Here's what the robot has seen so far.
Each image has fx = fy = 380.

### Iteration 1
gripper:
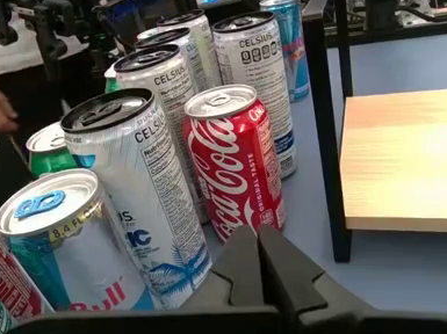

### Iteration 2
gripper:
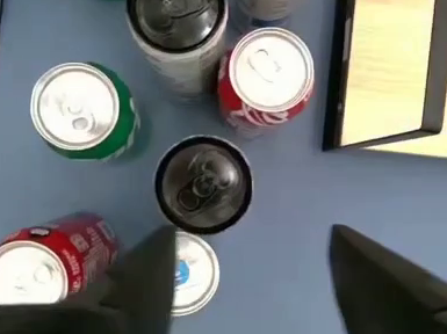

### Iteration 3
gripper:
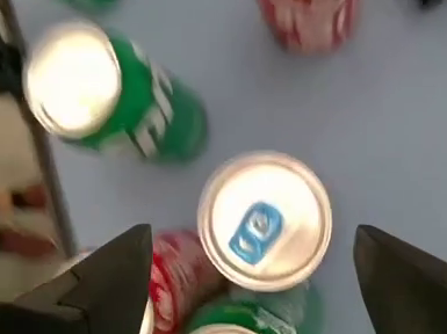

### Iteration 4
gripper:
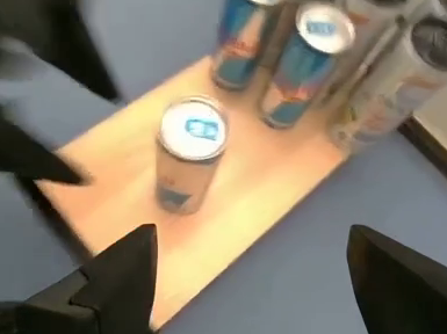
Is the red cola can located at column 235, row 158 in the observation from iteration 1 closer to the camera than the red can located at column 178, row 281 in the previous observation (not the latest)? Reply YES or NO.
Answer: NO
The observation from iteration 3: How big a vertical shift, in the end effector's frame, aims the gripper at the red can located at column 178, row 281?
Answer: down: 6.2 centimeters
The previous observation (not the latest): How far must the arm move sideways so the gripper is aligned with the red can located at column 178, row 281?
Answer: left: 3.3 centimeters
